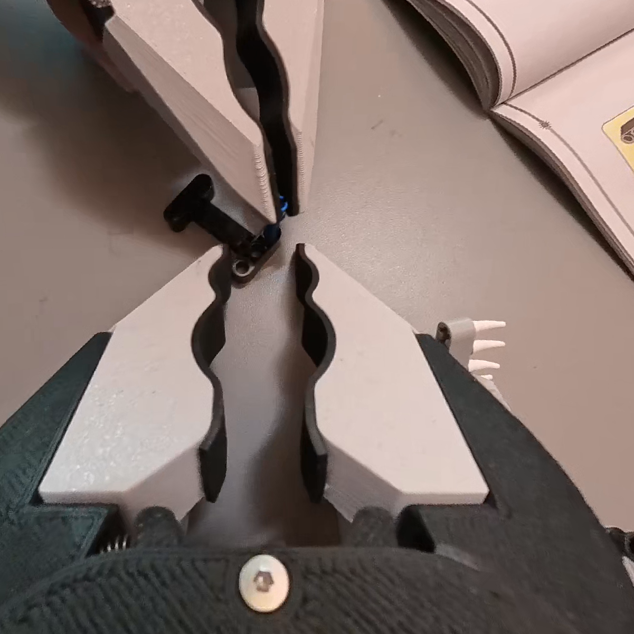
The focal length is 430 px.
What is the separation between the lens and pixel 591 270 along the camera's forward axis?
0.17m

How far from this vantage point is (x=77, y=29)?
10.8 centimetres

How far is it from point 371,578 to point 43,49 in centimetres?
22.1

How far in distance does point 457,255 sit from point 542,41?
8.7cm

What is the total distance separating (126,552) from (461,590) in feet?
0.13

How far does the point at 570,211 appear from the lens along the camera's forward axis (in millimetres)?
170

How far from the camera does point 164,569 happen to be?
5.1cm

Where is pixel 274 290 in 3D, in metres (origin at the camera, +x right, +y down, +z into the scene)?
(-0.017, -0.011, 0.152)

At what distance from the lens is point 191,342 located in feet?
0.29

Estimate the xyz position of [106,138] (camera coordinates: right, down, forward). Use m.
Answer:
(-0.086, -0.073, 0.157)

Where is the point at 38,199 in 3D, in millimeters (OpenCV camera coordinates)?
(-109, -46, 149)

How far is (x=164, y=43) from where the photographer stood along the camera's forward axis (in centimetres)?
9.1

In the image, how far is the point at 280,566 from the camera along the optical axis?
0.177ft

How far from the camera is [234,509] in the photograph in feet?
0.45

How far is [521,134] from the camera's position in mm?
167
